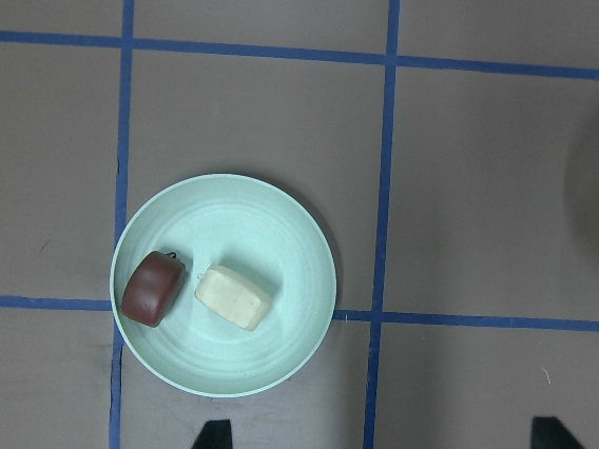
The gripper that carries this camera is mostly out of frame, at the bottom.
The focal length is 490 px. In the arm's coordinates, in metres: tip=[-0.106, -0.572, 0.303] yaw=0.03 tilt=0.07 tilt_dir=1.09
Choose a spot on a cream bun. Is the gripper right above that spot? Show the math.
Cream bun: pixel (234, 297)
Where the gripper would land: (343, 299)
Error right in the picture ≈ -0.095 m
Error up in the picture ≈ 0.009 m
Picture right, in the arm's axes = (cos(yaw), sin(yaw)) = (cos(0.03), sin(0.03)) = (1.000, 0.030)
Picture up, in the arm's axes = (-sin(yaw), cos(yaw)) = (-0.030, 1.000)
Move = error right * picture right + error up * picture up = -0.095 * (1.000, 0.030) + 0.009 * (-0.030, 1.000) = (-0.095, 0.006) m
New position = tip + move = (-0.106, -0.572) + (-0.095, 0.006) = (-0.201, -0.566) m
Length of the move = sqrt((-0.095)^2 + 0.006^2) = 0.095 m
Lined up (within 0.02 m)? 0.095 >= 0.02, so no
